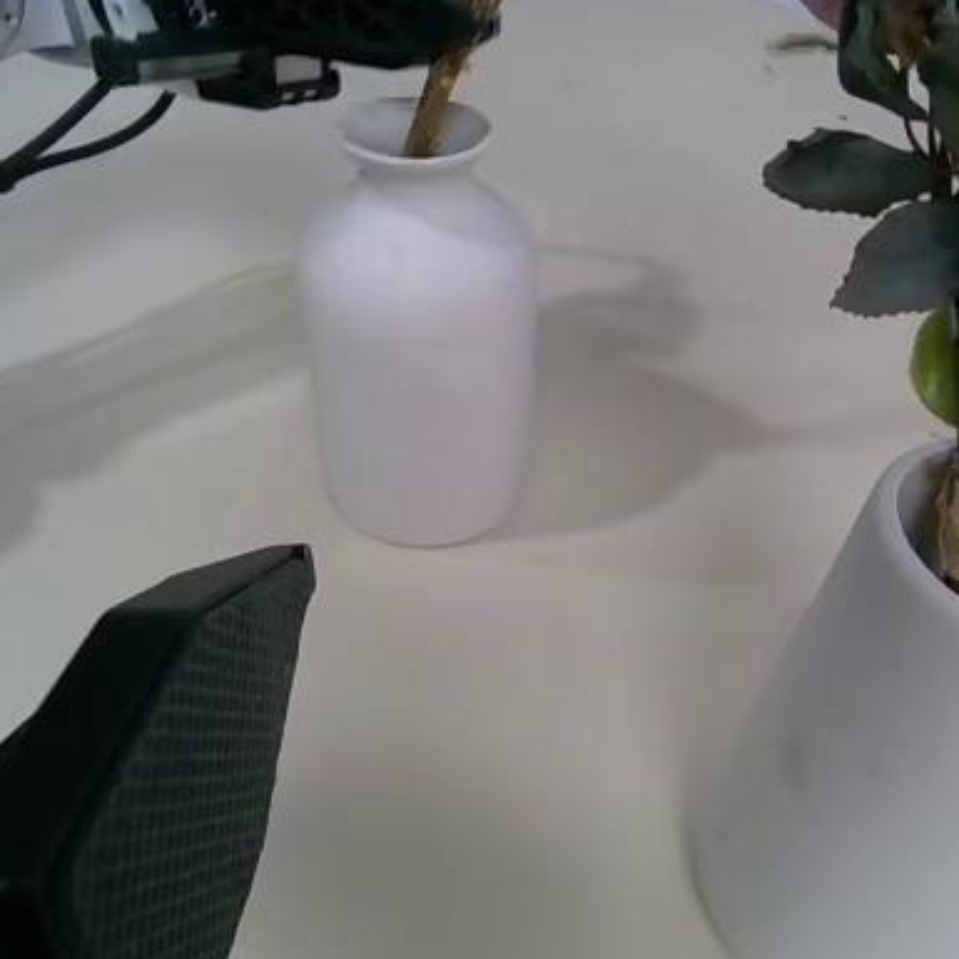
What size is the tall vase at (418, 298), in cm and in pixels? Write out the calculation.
Actual size ≈ 14.3 cm
Opposite edges: (409, 101), (430, 547)
Size in pixels = √((430 - 409)² + (547 - 101)²) = 446 px
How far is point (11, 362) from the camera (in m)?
0.40
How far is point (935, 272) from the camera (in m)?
0.19
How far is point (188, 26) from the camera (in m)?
0.28
